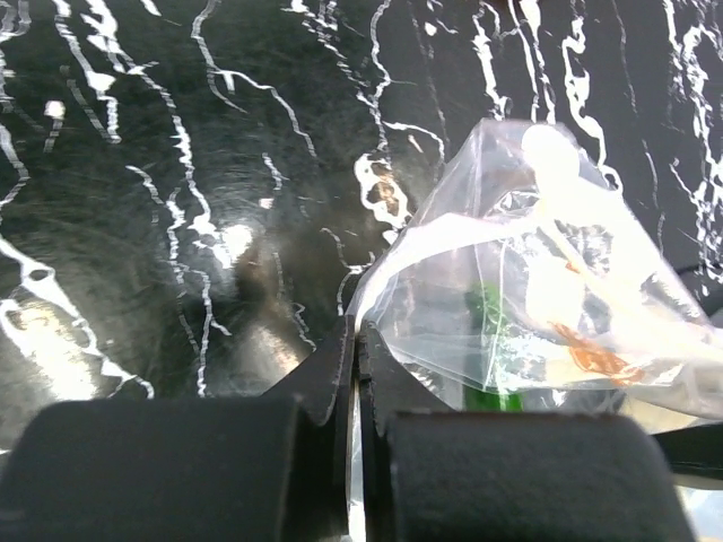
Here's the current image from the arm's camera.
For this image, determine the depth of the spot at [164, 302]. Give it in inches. 7.7
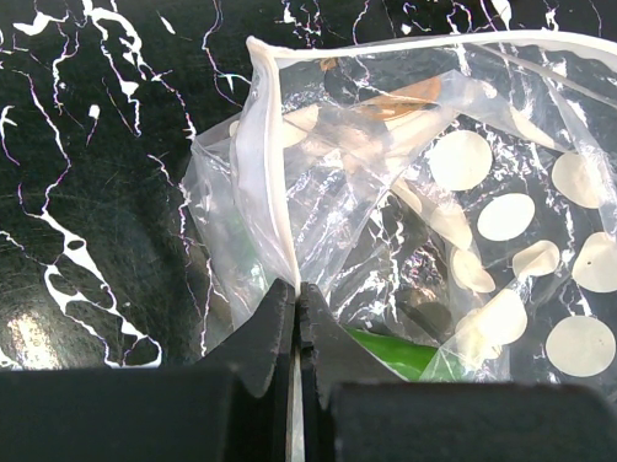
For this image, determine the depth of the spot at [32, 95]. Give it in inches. 8.8
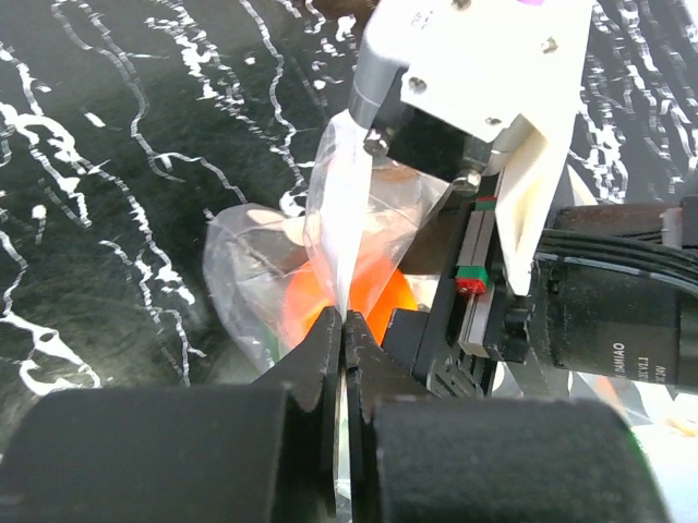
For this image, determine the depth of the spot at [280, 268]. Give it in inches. 10.0
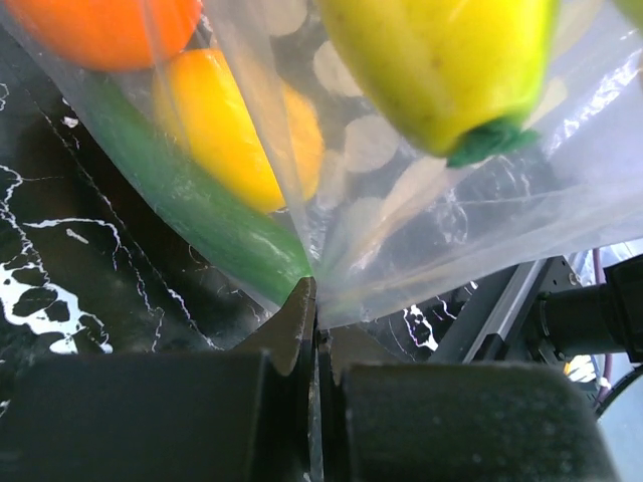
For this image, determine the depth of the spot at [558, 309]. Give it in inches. 14.6
